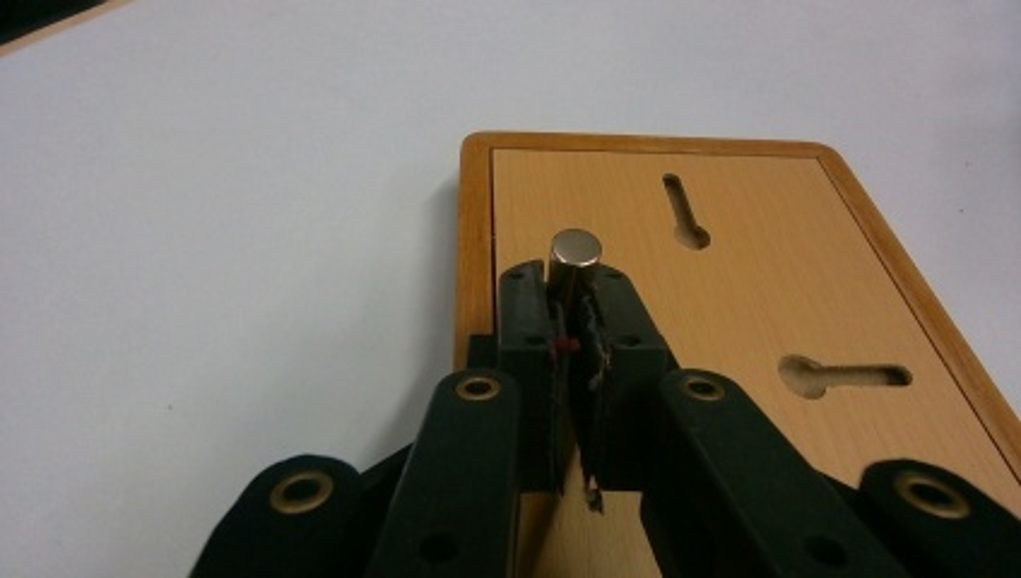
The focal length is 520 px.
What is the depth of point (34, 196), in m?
0.167
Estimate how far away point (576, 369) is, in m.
0.089
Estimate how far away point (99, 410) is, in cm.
12.4
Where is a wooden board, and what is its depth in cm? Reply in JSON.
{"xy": [798, 290], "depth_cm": 11.8}
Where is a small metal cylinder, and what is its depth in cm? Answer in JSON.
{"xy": [576, 251], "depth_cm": 9.2}
